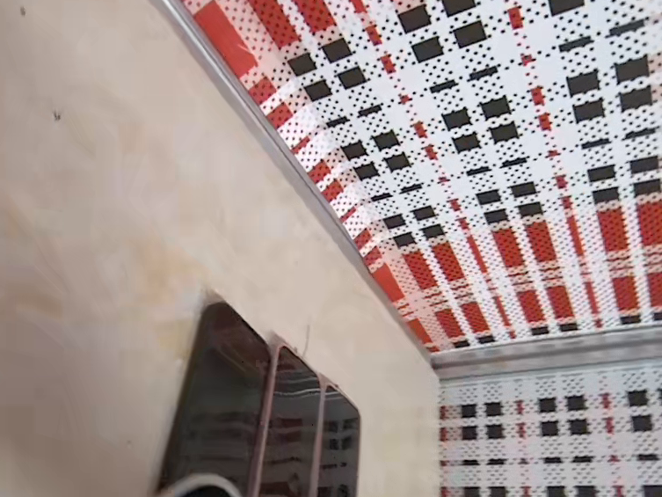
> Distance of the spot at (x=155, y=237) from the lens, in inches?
14.2 inches
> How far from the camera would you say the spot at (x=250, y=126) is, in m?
0.505 metres
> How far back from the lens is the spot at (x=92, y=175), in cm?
32.4 centimetres
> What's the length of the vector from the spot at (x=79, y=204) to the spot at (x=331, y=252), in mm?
321 millimetres
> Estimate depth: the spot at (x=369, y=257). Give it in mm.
730 millimetres
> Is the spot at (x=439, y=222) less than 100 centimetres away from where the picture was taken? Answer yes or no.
Yes
